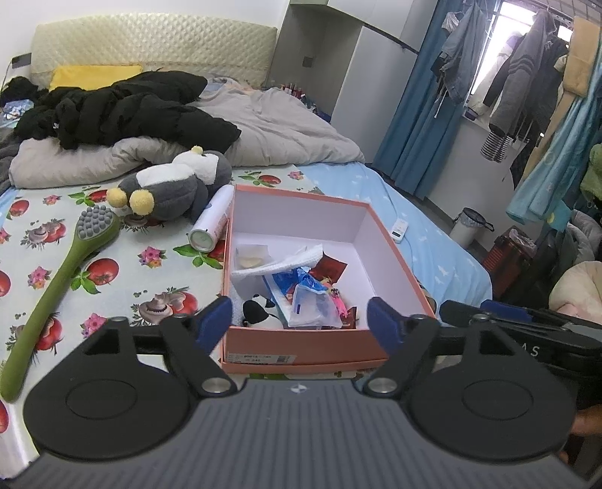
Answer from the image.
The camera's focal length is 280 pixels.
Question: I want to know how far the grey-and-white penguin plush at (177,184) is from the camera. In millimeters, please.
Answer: 536 mm

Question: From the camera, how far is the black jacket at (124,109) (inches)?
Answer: 25.5 in

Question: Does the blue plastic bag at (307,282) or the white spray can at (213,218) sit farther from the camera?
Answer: The white spray can

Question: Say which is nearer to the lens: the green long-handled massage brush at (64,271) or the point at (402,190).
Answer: The green long-handled massage brush at (64,271)

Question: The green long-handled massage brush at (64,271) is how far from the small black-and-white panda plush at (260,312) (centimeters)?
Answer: 37.6 cm

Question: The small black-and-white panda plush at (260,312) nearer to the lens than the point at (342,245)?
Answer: Yes

